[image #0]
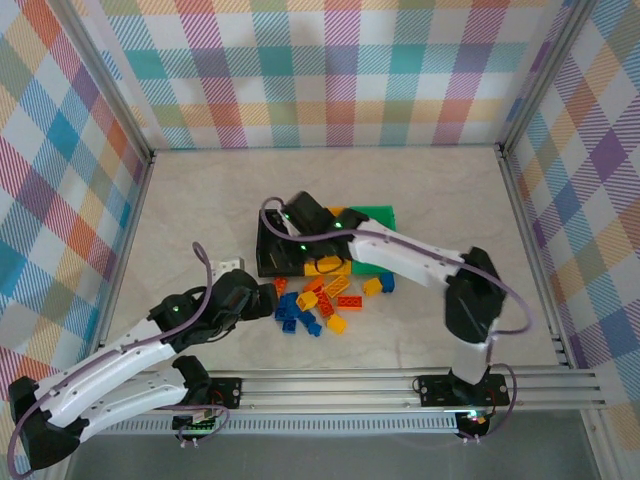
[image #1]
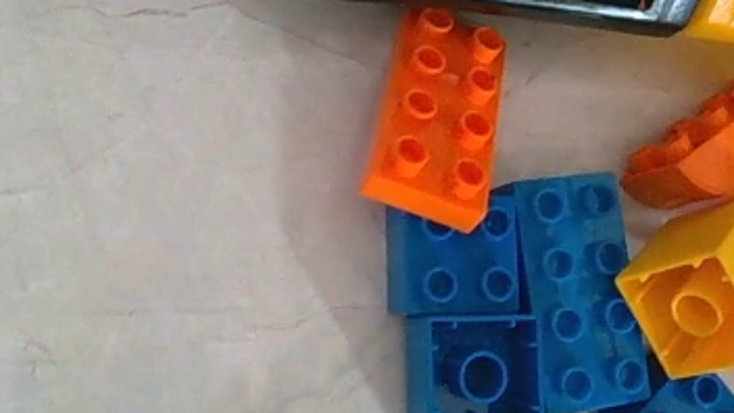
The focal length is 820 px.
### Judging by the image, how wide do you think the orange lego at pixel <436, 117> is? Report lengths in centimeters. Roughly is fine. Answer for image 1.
3

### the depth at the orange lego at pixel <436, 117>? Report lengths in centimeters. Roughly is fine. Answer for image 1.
22

